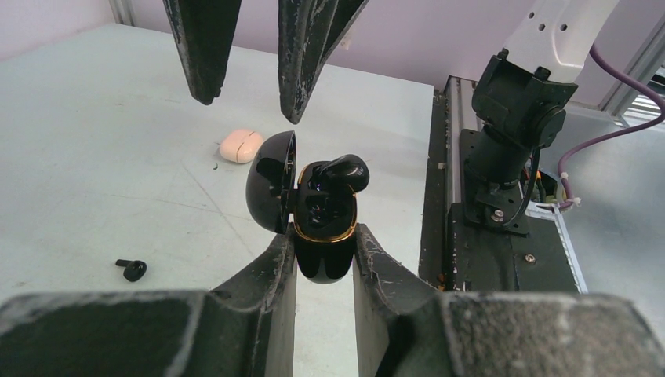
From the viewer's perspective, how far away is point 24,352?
3.0cm

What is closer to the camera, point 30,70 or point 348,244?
point 348,244

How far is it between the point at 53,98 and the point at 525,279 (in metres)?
0.649

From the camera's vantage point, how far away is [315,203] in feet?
0.398

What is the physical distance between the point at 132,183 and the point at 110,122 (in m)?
0.144

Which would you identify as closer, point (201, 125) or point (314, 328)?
point (314, 328)

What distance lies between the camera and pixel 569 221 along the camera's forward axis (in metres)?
0.393

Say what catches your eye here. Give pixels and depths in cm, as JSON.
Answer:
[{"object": "pink case", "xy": [241, 145], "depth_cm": 40.8}, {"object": "black earbud", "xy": [342, 175], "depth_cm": 12.4}, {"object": "black charging case", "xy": [325, 243], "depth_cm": 11.1}]

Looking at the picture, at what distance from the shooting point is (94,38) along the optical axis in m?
0.653

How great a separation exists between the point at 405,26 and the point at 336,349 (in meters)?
0.583

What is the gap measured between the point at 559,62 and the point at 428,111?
26.7cm

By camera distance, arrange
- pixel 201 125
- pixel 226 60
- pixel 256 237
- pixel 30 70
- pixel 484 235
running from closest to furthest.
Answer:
pixel 226 60 → pixel 256 237 → pixel 484 235 → pixel 201 125 → pixel 30 70

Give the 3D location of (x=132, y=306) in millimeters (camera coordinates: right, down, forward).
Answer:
(-20, 12, 33)

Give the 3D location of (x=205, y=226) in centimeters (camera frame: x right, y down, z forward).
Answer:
(-13.1, 3.7, 33.9)

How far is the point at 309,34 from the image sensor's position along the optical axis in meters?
0.111

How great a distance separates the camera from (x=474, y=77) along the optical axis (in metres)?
0.662

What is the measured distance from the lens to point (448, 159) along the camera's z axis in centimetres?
47.8

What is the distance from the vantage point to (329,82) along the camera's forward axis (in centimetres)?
60.7
